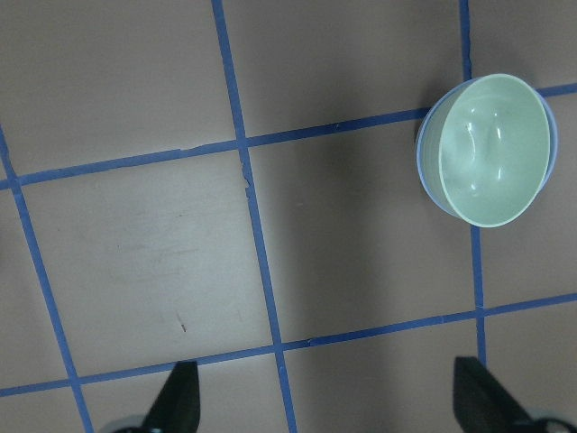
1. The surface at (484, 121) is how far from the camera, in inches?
16.7 inches.
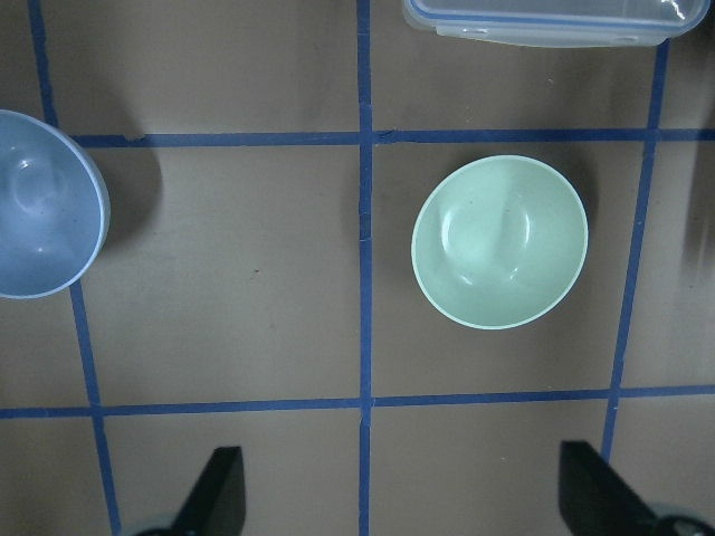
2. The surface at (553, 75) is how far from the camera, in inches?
16.3 inches.
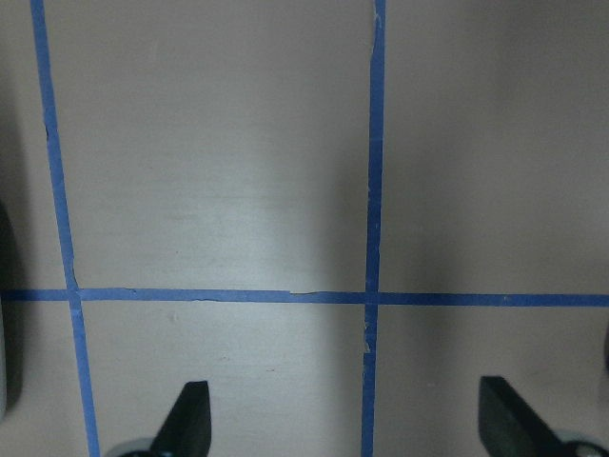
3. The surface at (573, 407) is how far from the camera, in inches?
13.9 inches.
